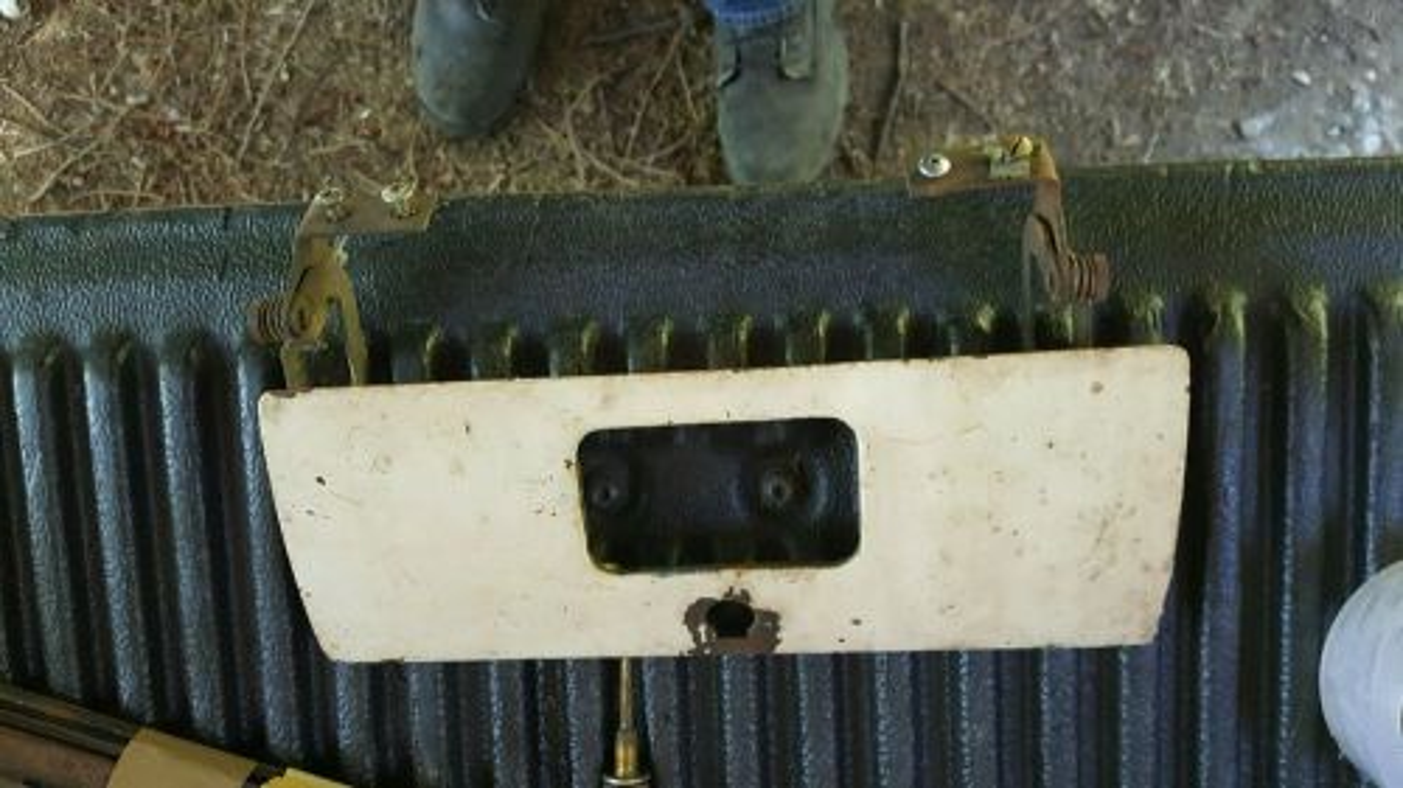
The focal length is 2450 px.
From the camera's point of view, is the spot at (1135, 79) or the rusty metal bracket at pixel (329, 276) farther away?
Between the rusty metal bracket at pixel (329, 276) and the spot at (1135, 79), the object deeper in the scene is the spot at (1135, 79).
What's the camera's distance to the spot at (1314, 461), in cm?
The spot at (1314, 461) has a depth from the camera of 107.7 cm.
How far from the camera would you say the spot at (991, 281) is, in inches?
Measured from the camera, the spot at (991, 281) is 43.0 in away.
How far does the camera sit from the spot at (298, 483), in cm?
The camera sees the spot at (298, 483) at a depth of 106.6 cm.
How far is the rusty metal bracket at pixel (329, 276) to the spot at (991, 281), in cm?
distance from the rusty metal bracket at pixel (329, 276) to the spot at (991, 281) is roughly 29.2 cm
